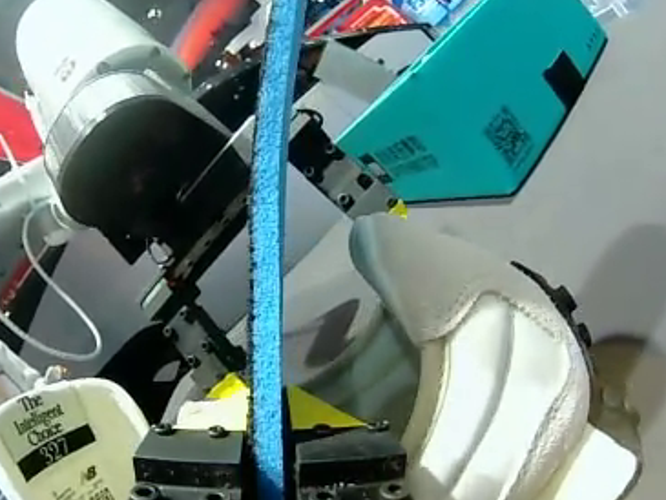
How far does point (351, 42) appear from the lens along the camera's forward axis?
100.67 inches

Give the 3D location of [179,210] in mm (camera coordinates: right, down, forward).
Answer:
(-75, -20, 178)

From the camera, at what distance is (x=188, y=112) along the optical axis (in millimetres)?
145

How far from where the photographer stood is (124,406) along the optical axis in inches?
4.73

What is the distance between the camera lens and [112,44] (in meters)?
0.180

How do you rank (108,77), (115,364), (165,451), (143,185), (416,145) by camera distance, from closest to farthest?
(165,451)
(108,77)
(143,185)
(416,145)
(115,364)

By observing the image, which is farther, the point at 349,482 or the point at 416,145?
the point at 416,145

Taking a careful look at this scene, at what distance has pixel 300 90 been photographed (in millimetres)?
2535

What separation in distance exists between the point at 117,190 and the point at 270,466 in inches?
4.88

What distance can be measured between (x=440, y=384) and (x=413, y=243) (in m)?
0.038

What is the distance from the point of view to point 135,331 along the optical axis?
241.6 cm

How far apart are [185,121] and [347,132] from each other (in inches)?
15.87

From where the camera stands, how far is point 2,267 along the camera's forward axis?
4448 millimetres

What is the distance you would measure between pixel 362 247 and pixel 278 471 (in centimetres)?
6.6

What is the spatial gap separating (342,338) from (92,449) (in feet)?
0.985

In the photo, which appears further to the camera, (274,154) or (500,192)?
(500,192)

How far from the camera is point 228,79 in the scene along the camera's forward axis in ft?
7.847

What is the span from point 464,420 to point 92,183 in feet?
0.491

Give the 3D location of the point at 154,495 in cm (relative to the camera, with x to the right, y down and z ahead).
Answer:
(-3.4, 5.0, 6.1)

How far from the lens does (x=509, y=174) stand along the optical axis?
1.052 ft

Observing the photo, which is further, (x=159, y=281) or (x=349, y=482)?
(x=159, y=281)

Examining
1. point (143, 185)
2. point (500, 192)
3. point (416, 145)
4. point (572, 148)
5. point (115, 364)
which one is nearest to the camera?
point (143, 185)

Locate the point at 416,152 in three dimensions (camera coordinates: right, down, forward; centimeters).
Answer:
(9.5, -10.6, 41.2)
